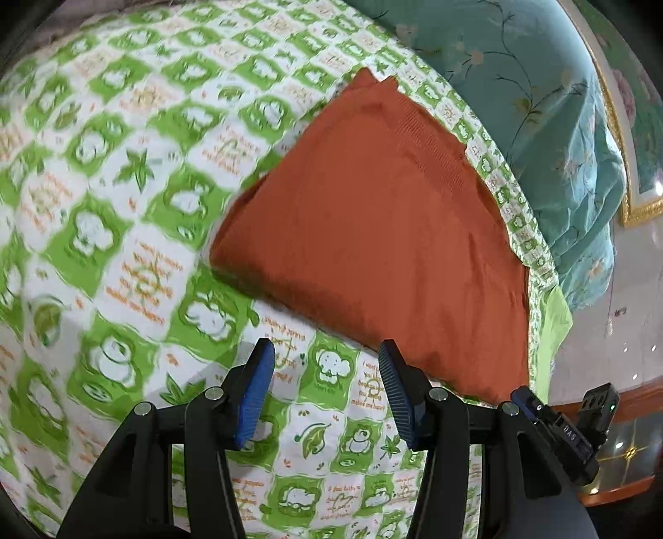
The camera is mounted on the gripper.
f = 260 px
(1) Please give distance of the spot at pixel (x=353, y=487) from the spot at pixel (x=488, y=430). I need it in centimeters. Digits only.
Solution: 14
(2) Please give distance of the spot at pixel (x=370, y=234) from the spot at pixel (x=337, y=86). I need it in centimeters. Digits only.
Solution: 17
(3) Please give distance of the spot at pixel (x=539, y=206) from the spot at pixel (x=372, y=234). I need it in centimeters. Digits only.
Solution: 51
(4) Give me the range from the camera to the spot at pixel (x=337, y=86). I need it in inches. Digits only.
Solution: 8
